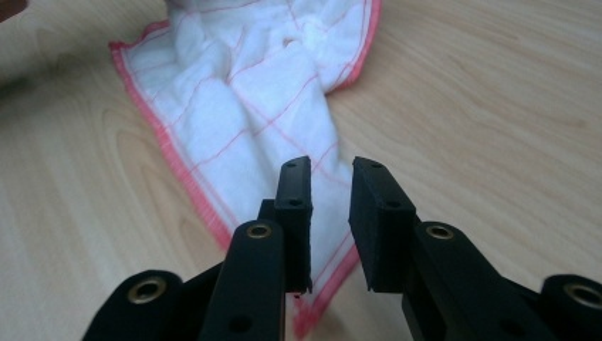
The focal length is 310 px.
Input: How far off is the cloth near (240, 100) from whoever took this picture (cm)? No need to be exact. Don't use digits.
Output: twenty centimetres
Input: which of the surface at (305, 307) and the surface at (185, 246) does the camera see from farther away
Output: the surface at (185, 246)
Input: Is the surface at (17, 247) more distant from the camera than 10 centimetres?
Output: yes
